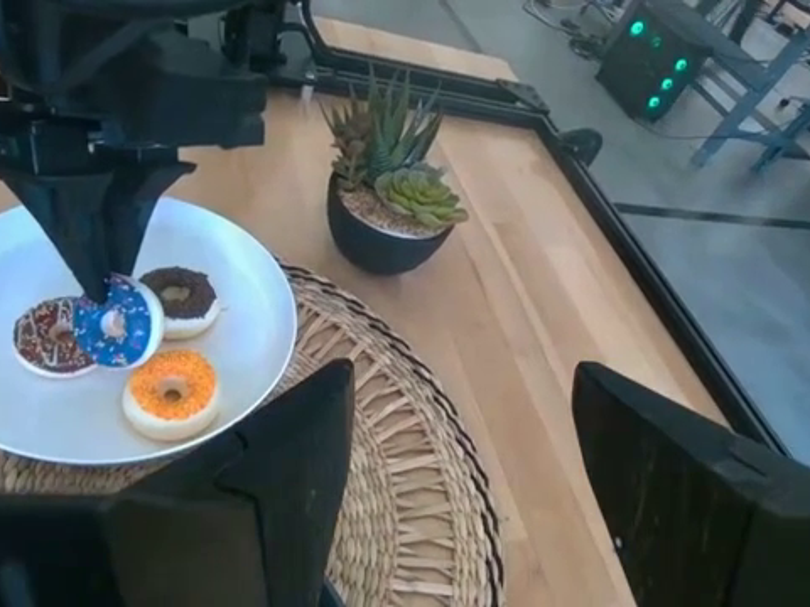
fingertips to the white plate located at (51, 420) under 20 centimetres? Return a boolean.
=> false
What forward advance puts the fingertips level with the blue donut located at (122, 346)?
=> 15.6 centimetres
What is the lateral distance, with direction, from the gripper tips to the blue donut located at (122, 346)?
=> left: 16.2 centimetres
Which way is the dark pot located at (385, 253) from the fingertips, left or right, and how far?
=> left: 3.7 centimetres
In a straight line, how far is the chocolate-iced donut located at (183, 287) from the fingertips?
=> 27.7 centimetres
How far must you still advance to be level with the dark pot?
=> 30.4 centimetres
